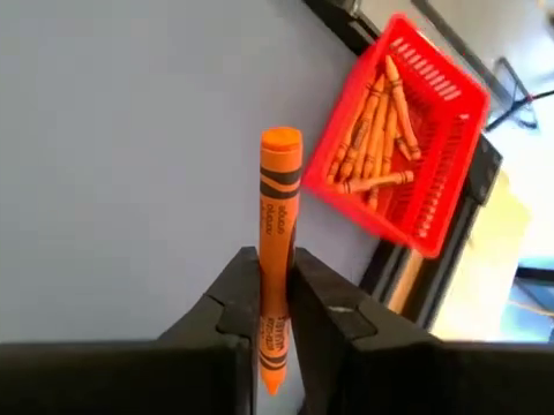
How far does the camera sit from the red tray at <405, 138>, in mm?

338 mm

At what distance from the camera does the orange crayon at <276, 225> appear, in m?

0.087 m

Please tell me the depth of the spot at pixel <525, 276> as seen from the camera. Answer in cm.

183.4 cm

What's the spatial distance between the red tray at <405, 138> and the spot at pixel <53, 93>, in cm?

27.7 cm

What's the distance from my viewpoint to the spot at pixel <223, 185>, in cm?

27.1 cm

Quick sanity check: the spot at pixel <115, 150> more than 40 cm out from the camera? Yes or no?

no

